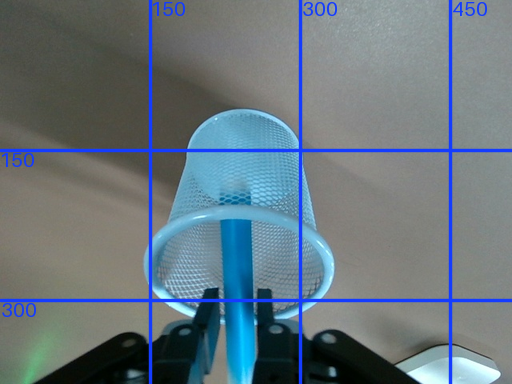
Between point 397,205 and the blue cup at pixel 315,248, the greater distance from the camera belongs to point 397,205.
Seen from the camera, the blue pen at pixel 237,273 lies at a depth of 14 centimeters.
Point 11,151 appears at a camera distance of 21 centimeters.
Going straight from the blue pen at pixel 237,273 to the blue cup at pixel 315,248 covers 4 centimeters.
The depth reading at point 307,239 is 13 centimeters.
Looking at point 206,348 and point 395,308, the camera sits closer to point 206,348.
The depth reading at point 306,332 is 37 centimeters.
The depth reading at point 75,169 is 22 centimeters.
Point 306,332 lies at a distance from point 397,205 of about 21 centimeters.
